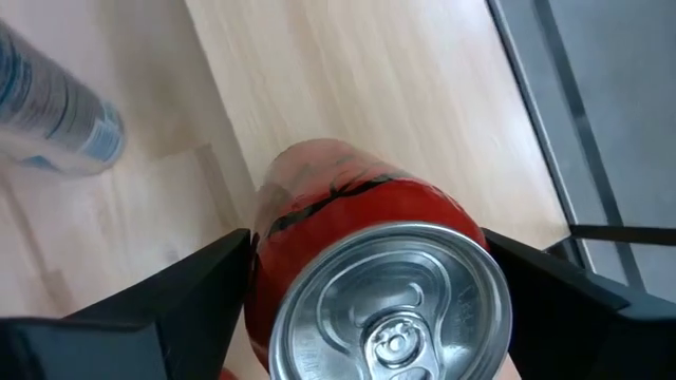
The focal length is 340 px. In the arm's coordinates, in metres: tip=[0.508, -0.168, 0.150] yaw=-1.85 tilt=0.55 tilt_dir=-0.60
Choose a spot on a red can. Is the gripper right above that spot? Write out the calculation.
Red can: at (369, 285)
Where the gripper would land: (369, 245)
Offset right in the picture ≈ -0.010 m
Offset up in the picture ≈ -0.009 m
Picture right, in the arm's axes = (cos(yaw), sin(yaw)) = (cos(-1.85), sin(-1.85)) = (-0.276, -0.961)
Picture up, in the arm's axes = (-sin(yaw), cos(yaw)) = (0.961, -0.276)
Move = offset right × picture right + offset up × picture up = -0.010 × (-0.276, -0.961) + (-0.009) × (0.961, -0.276) = (-0.006, 0.012) m
Target = tip + move = (0.508, -0.168) + (-0.006, 0.012) = (0.502, -0.156) m
Distance to move = √((-0.006)² + 0.012²) = 0.013 m
Lined up (within 0.02 m)? 0.013 < 0.02, so yes
